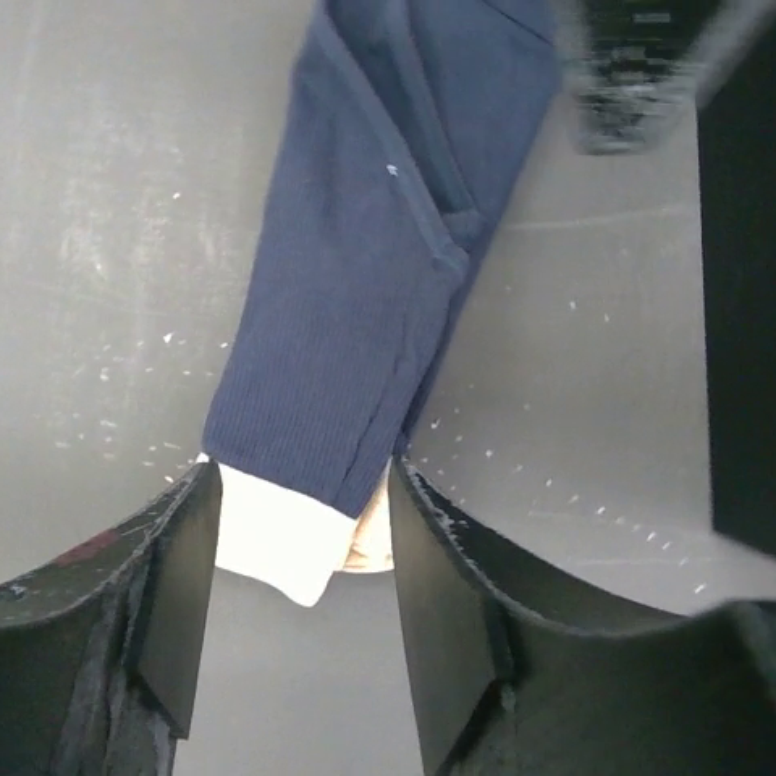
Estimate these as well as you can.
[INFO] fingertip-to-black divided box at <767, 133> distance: 220 mm.
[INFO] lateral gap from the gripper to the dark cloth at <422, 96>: 44 mm to the right.
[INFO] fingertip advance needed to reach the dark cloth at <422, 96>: 163 mm.
